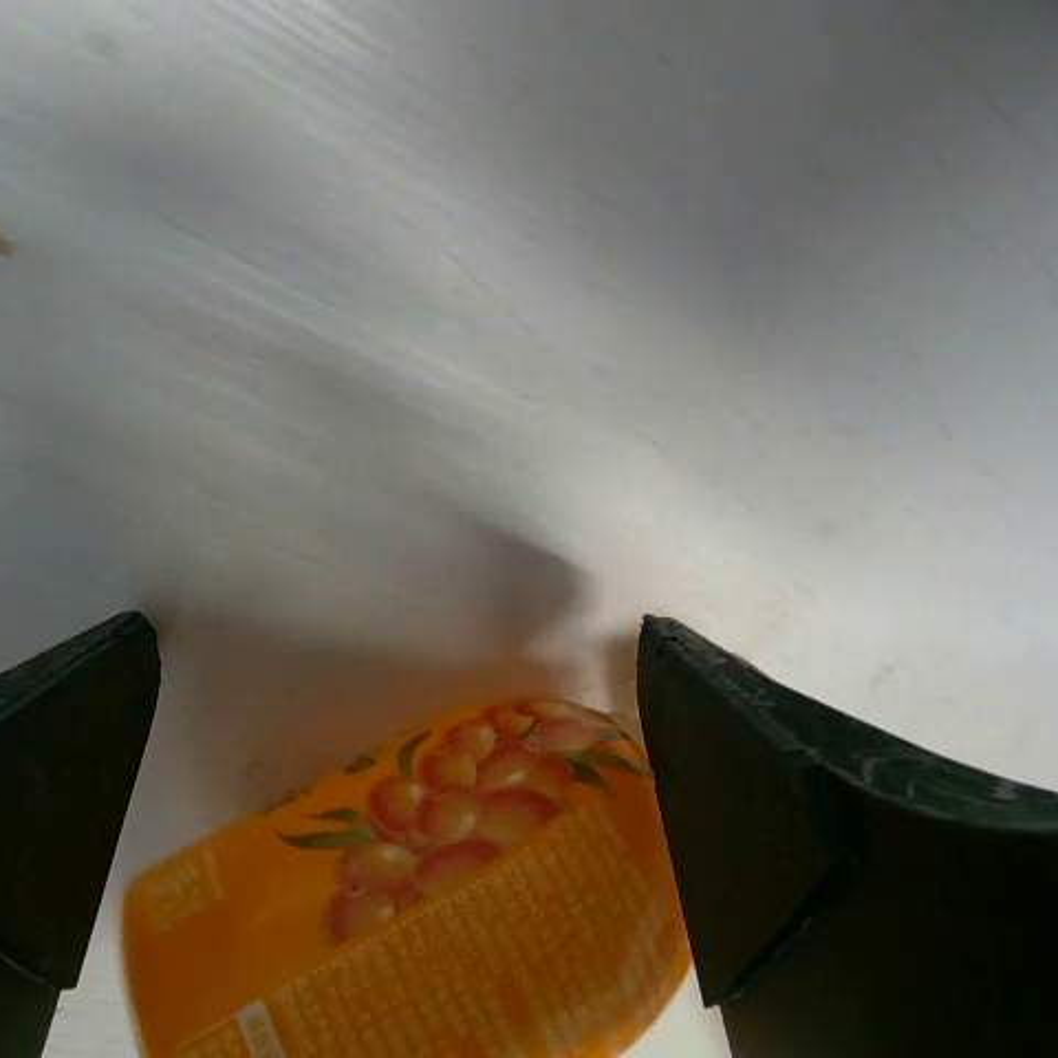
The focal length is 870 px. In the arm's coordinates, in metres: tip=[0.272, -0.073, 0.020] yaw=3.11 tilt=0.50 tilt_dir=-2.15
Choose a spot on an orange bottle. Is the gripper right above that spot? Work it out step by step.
Orange bottle: at (463, 898)
Going straight down, the gripper lands at: (380, 605)
Error right in the image: about 0.001 m
Error up in the image: about -0.022 m
Image right, in the arm's axes = (cos(yaw), sin(yaw)) = (cos(3.11), sin(3.11)) = (-1.000, 0.032)
Image up, in the arm's axes = (-sin(yaw), cos(yaw)) = (-0.032, -1.000)
Move = error right * image right + error up * image up = 0.001 * (-1.000, 0.032) + (-0.022) * (-0.032, -1.000) = (0.000, 0.022) m
Goal = tip + move = (0.272, -0.073) + (0.000, 0.022) = (0.272, -0.051) m
Distance to move = sqrt(0.000^2 + 0.022^2) = 0.022 m
Lined up (within 0.02 m)? 0.022 >= 0.02, so no
